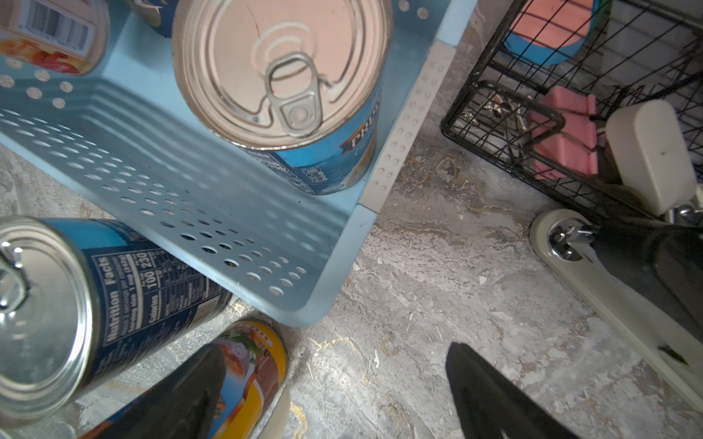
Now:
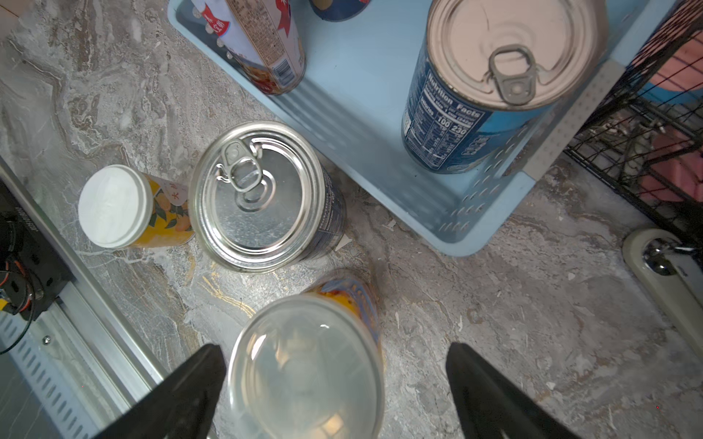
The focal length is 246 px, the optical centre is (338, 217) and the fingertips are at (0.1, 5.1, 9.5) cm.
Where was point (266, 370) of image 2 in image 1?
out of view
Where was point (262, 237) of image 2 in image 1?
[39, 370]
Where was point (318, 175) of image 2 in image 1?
[84, 277]
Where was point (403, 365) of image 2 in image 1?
[324, 419]
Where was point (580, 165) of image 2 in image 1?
[472, 152]
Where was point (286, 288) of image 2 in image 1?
[184, 359]
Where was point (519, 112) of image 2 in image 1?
[311, 144]
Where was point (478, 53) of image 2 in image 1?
[251, 71]
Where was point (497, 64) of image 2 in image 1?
[274, 85]
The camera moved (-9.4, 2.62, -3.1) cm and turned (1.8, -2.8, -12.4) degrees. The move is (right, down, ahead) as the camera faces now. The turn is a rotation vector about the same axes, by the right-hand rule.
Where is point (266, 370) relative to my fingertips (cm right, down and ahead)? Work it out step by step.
Same point in image 1: out of view, so can't triangulate
Depth by eye ≈ 10.3 cm
Right of the camera ≈ -3.0 cm
Down from the camera ≈ 6.0 cm
From the fingertips = (right, down, depth) − fingertips = (-3.0, 6.0, 10.3) − (0.1, 5.1, 9.5) = (-3.1, 0.9, 0.8) cm
Between the fingers? maybe
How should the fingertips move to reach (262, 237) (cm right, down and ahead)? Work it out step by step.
Same point in image 1: (39, 370)
Lens distortion: small
Corrected for the turn = (39, 370) rotated by (-1.8, 2.8, 12.4) degrees = (38, 307)
Parallax in x = 38 − 262 = -224 px
Pixels from centre = 38 − 338 = -300 px
Depth = (focal length × move right − pixels from centre × move ahead) ÷ parallax = (246 × (-9.4) − (-300) × (-3.1)) ÷ (-224) = (-2312.4 − 930) ÷ (-224) = -3242.4 ÷ (-224) = 14.5 cm
Right of the camera = (x − centre x) × depth ÷ focal length = (262 − 338) × 14.5 ÷ 246 = -4.5 cm
Down from the camera = (y − centre y) × depth ÷ focal length = (237 − 217) × 14.5 ÷ 246 = 1.2 cm
From the fingertips = (right, down, depth) − fingertips = (-4.5, 1.2, 14.5) − (0.1, 5.1, 9.5) = (-4.6, -3.9, 5.0) cm
Between the fingers? no
